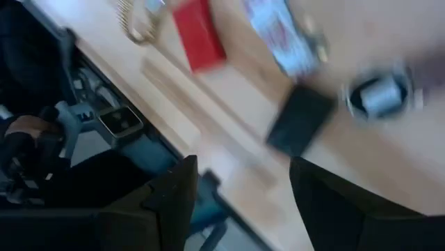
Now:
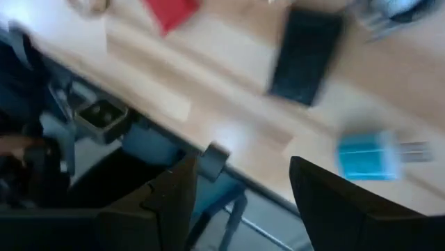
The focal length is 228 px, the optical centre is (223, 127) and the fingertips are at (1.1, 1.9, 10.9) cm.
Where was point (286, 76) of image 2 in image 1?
[281, 131]
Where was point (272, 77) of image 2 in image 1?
[271, 129]
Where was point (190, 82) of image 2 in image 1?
[204, 115]
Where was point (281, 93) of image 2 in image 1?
[274, 143]
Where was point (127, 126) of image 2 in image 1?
[138, 135]
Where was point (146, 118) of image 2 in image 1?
[157, 133]
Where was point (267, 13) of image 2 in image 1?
[280, 81]
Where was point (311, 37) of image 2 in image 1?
[306, 110]
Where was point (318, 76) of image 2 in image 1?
[309, 138]
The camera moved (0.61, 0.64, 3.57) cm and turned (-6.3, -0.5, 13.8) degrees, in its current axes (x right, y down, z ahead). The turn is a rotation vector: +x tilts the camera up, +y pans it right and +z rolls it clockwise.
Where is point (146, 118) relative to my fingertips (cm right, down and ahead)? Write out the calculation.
In image 1: (157, 133)
Lens distortion: small
Without the rotation = (157, 133) rotated by (6.3, 0.5, -13.8) degrees = (159, 123)
Disparity in x = 159 - 146 = 13 px
Pixels from centre = 159 - 223 = -64 px
Depth = (focal length · move right - pixels from centre · move ahead) / disparity = (228 · 0.61 - (-64) · 3.57) / 13 = (139.08 - (-228.48)) / 13 = 367.56 / 13 = 28.3 cm
Right of the camera = (x - centre x) · depth / focal length = (146 - 223) · 28.3 / 228 = -9.6 cm
Down from the camera = (y - centre y) · depth / focal length = (118 - 127) · 28.3 / 228 = -1.1 cm
Offset = (right, down, depth) - fingertips = (-9.6, -1.1, 28.3) - (1.1, 1.9, 10.9) = (-10.7, -3.0, 17.4) cm
Between the fingers? no
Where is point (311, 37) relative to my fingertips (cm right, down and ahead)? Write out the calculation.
In image 1: (306, 110)
Lens distortion: small
Without the rotation = (306, 110) rotated by (6.3, 0.5, -13.8) degrees = (300, 64)
Disparity in y = 64 - 37 = 27 px
Pixels from centre = 64 - 127 = -63 px
Depth = (focal length · move down - pixels from centre · move ahead) / disparity = (228 · 0.64 - (-63) · 3.57) / 27 = (145.92 - (-224.91)) / 27 = 370.83 / 27 = 13.7 cm
Right of the camera = (x - centre x) · depth / focal length = (311 - 223) · 13.7 / 228 = 5.3 cm
Down from the camera = (y - centre y) · depth / focal length = (37 - 127) · 13.7 / 228 = -5.4 cm
Offset = (right, down, depth) - fingertips = (5.3, -5.4, 13.7) - (1.1, 1.9, 10.9) = (4.2, -7.3, 2.8) cm
Between the fingers? no
